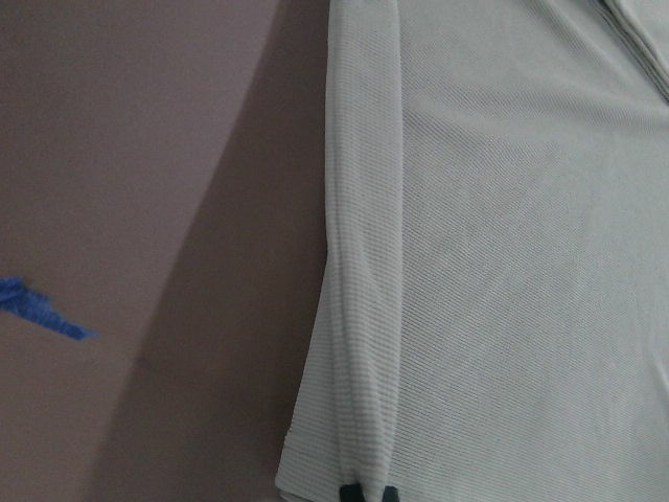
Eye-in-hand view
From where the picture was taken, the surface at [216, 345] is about 8.3 inches away.
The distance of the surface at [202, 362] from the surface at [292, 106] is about 5.0 inches.
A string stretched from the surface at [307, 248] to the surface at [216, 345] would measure 2.4 inches.
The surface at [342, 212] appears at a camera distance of 8.1 inches.
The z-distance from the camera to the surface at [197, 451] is 8.0 inches.
